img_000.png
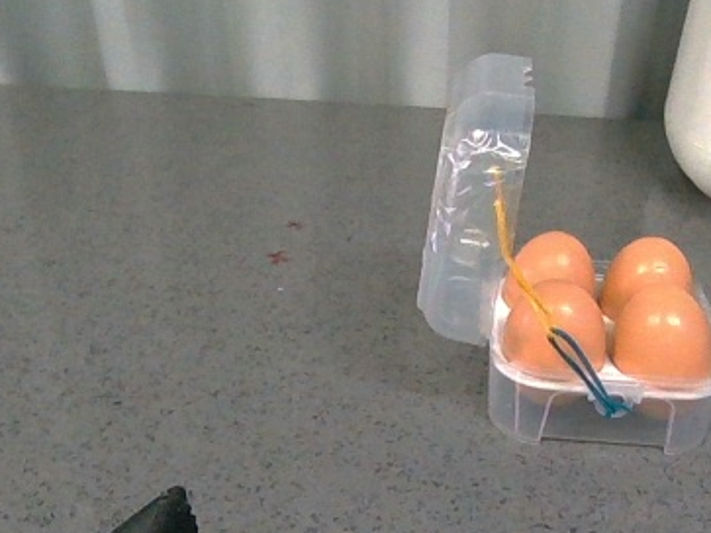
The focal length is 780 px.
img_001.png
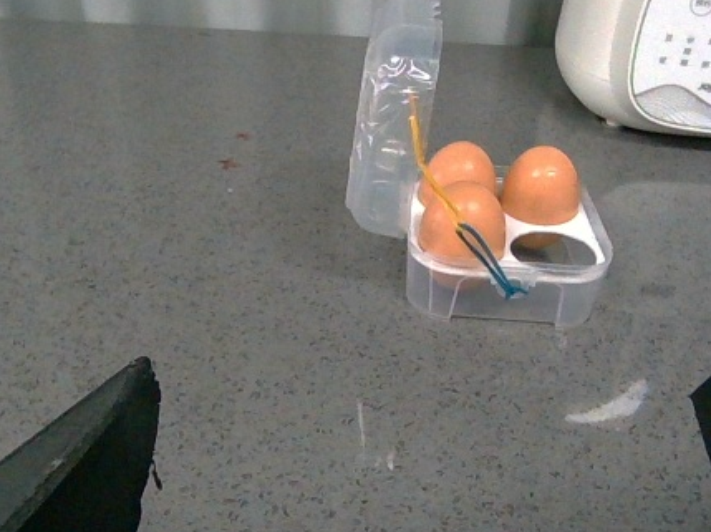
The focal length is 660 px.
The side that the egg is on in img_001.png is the right.
